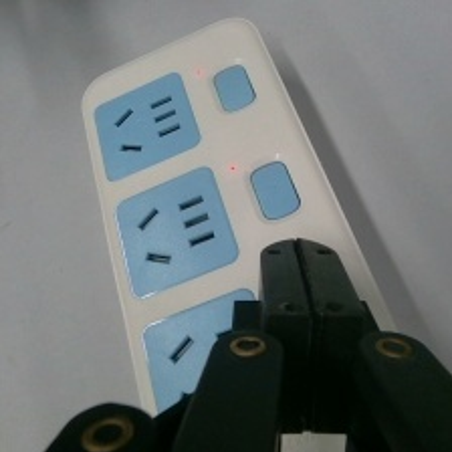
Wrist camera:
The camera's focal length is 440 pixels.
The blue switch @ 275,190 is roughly 0.01 m across.
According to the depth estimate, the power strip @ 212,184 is 0.13 m from the camera.
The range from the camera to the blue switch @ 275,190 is 0.13 m.
